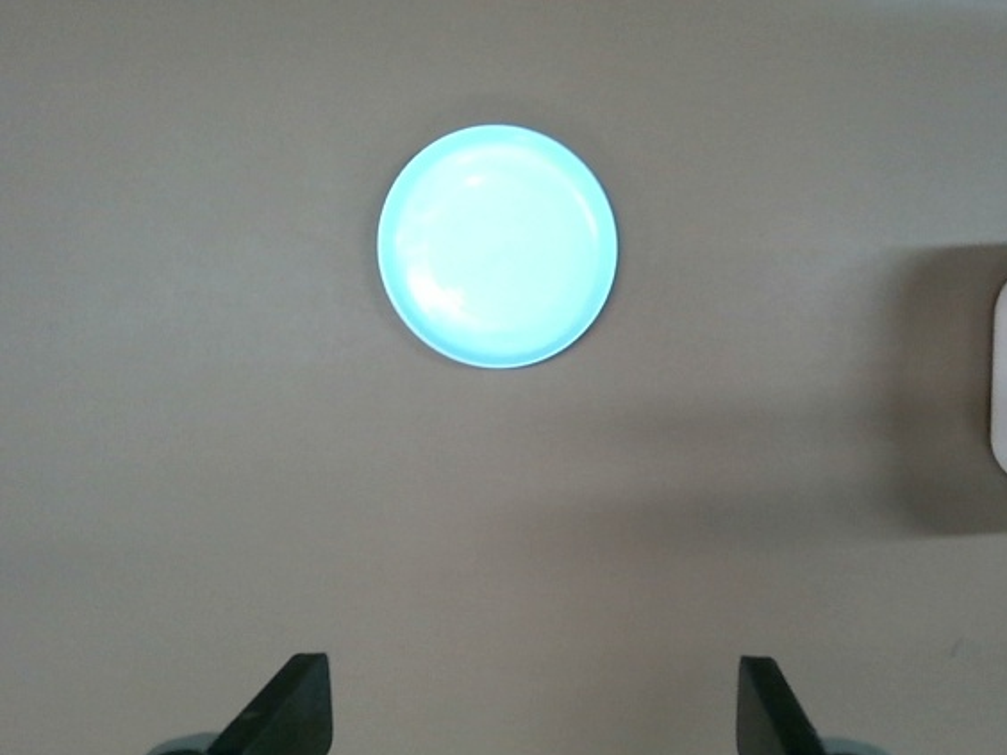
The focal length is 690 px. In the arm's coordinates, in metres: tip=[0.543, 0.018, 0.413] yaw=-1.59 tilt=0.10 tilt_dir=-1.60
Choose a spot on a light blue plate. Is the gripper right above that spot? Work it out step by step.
Light blue plate: at (497, 243)
Where the gripper would land: (516, 465)
Offset right in the image ≈ -0.010 m
Offset up in the image ≈ 0.180 m
Image right, in the arm's axes = (cos(yaw), sin(yaw)) = (cos(-1.59), sin(-1.59)) = (-0.019, -1.000)
Image up, in the arm's axes = (-sin(yaw), cos(yaw)) = (1.000, -0.019)
Move = offset right * image right + offset up * image up = -0.010 * (-0.019, -1.000) + 0.180 * (1.000, -0.019) = (0.180, 0.007) m
Goal = tip + move = (0.543, 0.018) + (0.180, 0.007) = (0.723, 0.025) m
Distance to move = sqrt(0.180^2 + 0.007^2) = 0.180 m
Lined up (within 0.02 m)? 0.180 >= 0.02, so no
